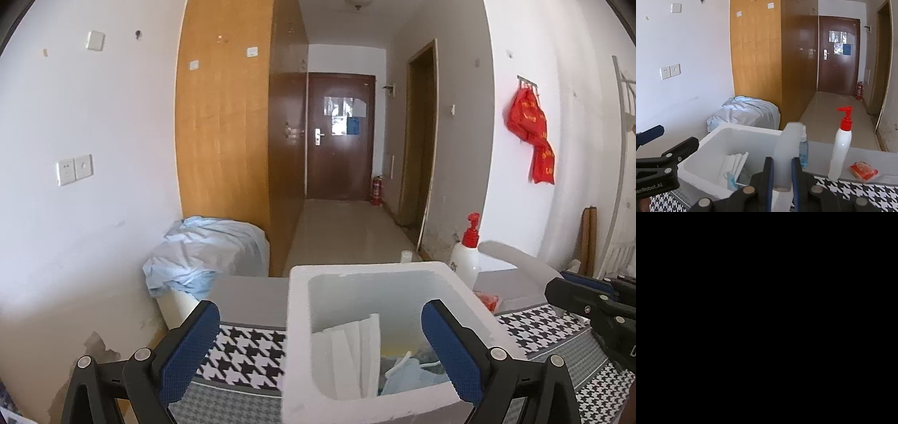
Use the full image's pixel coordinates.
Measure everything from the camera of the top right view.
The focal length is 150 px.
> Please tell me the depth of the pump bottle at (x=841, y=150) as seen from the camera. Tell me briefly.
Measured from the camera, the pump bottle at (x=841, y=150) is 11.3 inches away.
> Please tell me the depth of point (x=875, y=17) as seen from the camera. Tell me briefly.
Measured from the camera, point (x=875, y=17) is 70.9 inches away.
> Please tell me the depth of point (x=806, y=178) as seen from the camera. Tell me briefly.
Measured from the camera, point (x=806, y=178) is 3.4 inches away.
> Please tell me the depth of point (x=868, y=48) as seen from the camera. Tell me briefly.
Measured from the camera, point (x=868, y=48) is 98.7 inches away.
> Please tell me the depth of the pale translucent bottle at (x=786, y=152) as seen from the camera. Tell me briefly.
Measured from the camera, the pale translucent bottle at (x=786, y=152) is 4.9 inches away.
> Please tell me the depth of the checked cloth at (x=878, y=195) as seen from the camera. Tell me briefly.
Measured from the camera, the checked cloth at (x=878, y=195) is 9.3 inches away.
